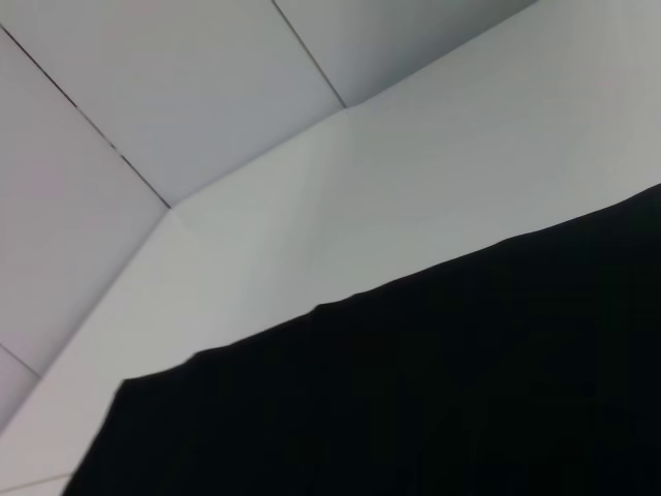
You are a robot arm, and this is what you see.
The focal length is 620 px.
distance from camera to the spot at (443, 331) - 40.6cm
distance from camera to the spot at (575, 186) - 44.5cm
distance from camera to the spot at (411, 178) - 62.6cm
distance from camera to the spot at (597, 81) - 54.0cm
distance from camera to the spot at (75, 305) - 95.8cm
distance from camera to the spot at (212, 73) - 95.8cm
